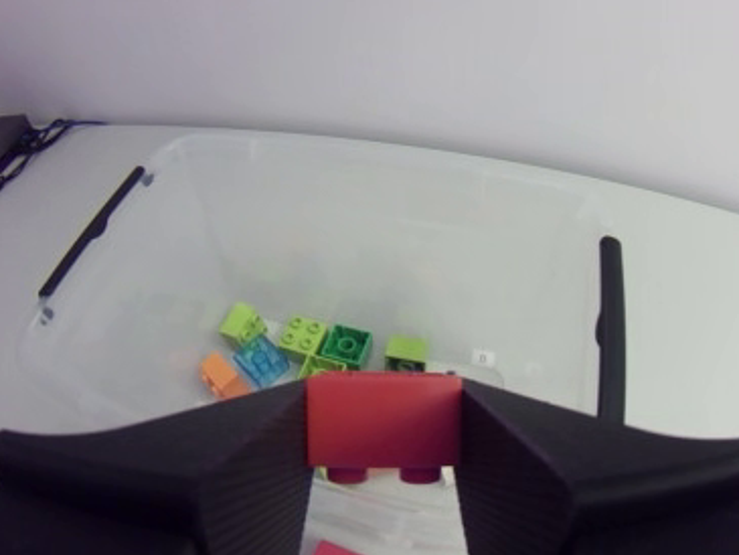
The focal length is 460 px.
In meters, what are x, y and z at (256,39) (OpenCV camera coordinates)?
(-0.142, -0.291, 0.502)

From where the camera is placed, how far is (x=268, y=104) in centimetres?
57.8

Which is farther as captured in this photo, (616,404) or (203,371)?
(203,371)

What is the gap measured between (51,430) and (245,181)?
308 millimetres

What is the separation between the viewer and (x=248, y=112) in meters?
0.598

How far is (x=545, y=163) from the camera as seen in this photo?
20.44 inches

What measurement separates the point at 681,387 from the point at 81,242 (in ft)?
1.501

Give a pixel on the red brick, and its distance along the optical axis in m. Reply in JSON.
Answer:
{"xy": [383, 418], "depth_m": 0.089}

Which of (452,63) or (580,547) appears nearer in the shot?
(580,547)

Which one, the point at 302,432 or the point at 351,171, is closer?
the point at 302,432

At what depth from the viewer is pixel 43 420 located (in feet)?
1.146

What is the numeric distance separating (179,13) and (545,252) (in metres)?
0.535

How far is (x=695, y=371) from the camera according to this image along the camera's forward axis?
1.080ft

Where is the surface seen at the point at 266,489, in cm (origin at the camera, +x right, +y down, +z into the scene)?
(-1.6, 3.2, 6.2)

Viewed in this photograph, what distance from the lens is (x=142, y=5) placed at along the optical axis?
0.488 meters

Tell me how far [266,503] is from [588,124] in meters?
0.518

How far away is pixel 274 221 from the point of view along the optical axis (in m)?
0.308

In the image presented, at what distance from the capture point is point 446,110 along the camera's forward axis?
0.509m
